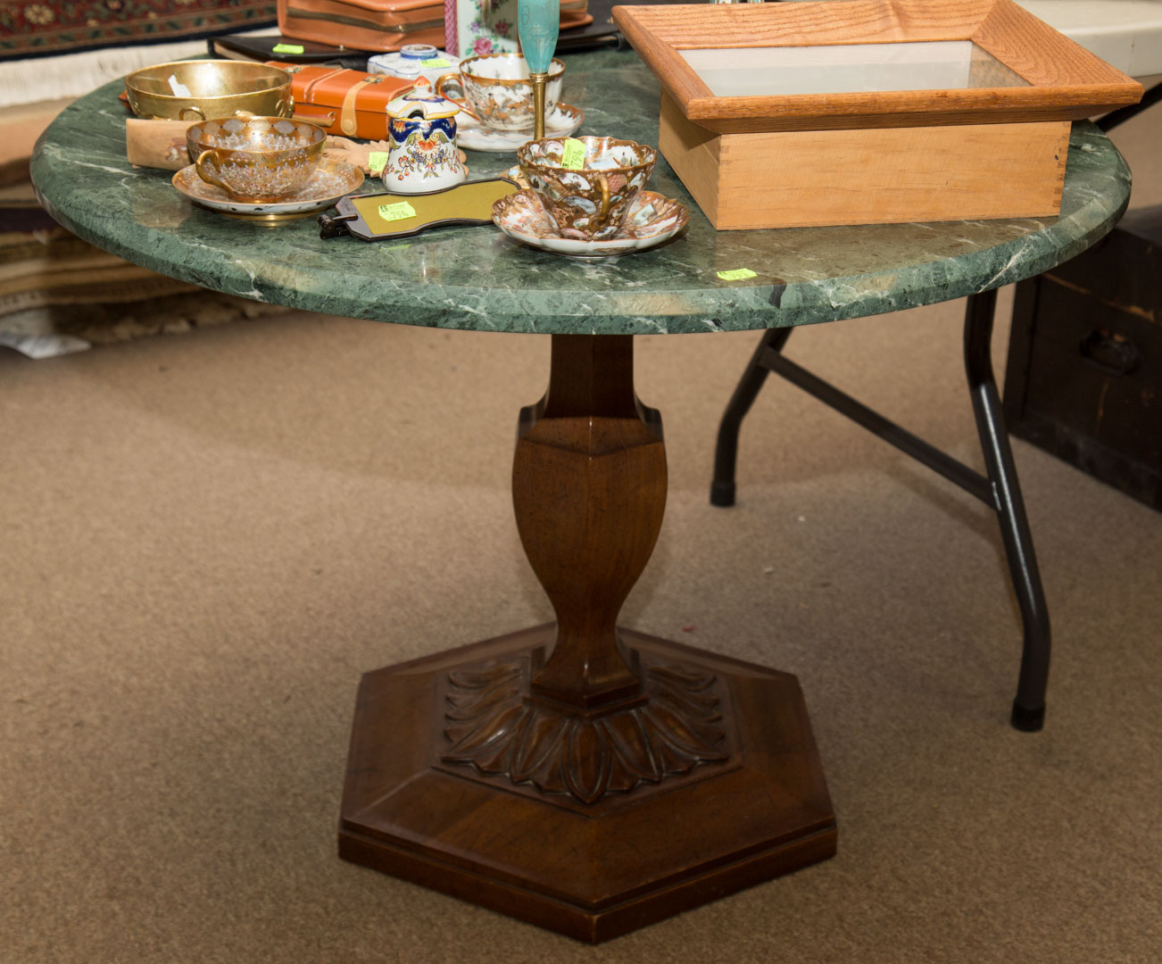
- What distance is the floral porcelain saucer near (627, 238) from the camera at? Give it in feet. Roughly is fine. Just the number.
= 5
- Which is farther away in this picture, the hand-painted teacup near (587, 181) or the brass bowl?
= brass bowl
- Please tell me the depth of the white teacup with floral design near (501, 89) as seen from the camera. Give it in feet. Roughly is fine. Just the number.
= 6
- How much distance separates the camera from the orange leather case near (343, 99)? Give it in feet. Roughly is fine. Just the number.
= 6
